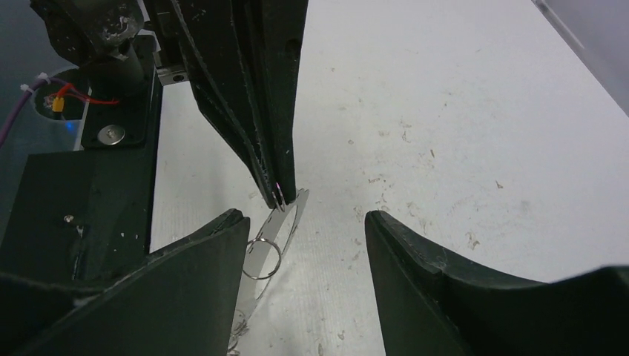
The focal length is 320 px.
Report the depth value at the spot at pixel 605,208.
Roughly 41.0 centimeters.

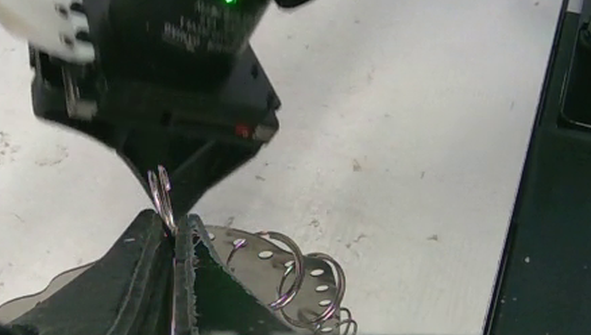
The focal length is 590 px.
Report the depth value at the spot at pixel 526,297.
Roughly 34.8 centimeters.

